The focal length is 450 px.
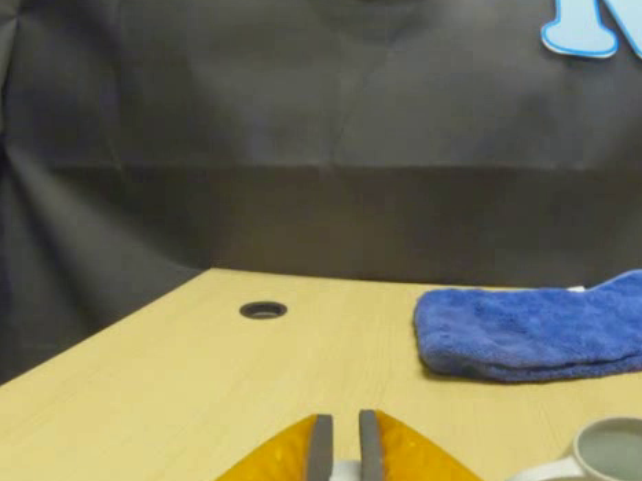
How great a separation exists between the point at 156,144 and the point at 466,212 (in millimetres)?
495

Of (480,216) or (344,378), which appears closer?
(344,378)

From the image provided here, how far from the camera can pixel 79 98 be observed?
641 mm

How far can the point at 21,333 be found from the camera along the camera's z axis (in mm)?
756

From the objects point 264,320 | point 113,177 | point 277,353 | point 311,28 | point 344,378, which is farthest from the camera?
point 113,177

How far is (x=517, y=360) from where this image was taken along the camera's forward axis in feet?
1.15

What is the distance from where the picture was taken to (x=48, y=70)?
2.058 feet

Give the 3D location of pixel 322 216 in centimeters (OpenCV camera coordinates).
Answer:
(0.2, -4.1, 65.6)

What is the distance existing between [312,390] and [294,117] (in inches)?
17.27

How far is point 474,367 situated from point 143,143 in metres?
0.60

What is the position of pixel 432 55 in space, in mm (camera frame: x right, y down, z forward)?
(159, -303, 570)

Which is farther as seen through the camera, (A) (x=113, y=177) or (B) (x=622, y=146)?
(A) (x=113, y=177)

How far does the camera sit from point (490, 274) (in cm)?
63.2

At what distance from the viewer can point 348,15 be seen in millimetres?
575

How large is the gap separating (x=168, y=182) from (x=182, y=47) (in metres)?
0.25

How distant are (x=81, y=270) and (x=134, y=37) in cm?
47.2

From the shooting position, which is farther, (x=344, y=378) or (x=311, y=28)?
(x=311, y=28)

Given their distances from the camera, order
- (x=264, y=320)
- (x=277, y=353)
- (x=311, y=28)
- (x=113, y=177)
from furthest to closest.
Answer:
(x=113, y=177)
(x=311, y=28)
(x=264, y=320)
(x=277, y=353)

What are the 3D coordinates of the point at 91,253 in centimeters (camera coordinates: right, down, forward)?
(-41.4, 2.9, 71.7)

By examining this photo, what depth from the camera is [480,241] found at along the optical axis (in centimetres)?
62.1

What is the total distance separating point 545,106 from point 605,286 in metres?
0.30

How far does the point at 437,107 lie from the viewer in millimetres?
586

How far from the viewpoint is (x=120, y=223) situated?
705mm
